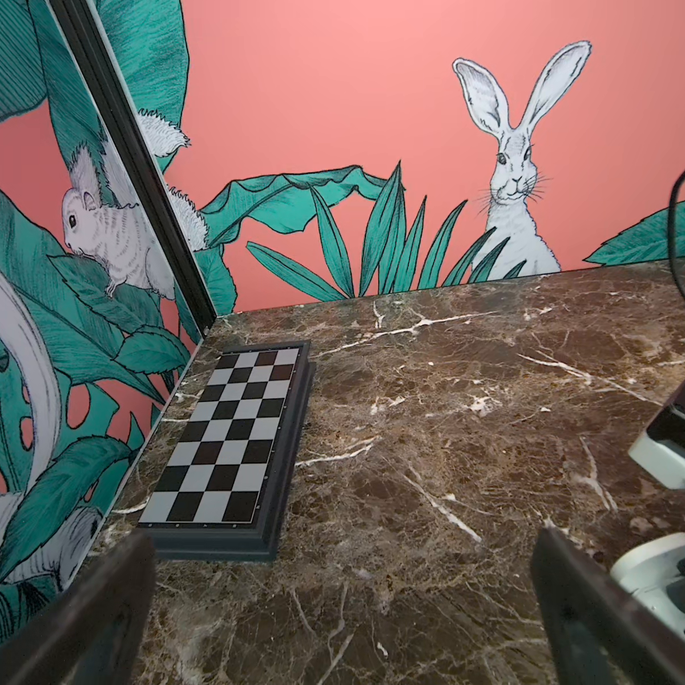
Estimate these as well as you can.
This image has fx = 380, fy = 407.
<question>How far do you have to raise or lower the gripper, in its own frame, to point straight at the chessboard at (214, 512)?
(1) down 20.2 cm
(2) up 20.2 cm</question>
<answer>1</answer>
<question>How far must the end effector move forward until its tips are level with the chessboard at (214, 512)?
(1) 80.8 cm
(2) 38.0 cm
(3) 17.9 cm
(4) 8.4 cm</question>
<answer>3</answer>
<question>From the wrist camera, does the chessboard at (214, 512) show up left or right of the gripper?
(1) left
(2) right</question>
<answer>1</answer>
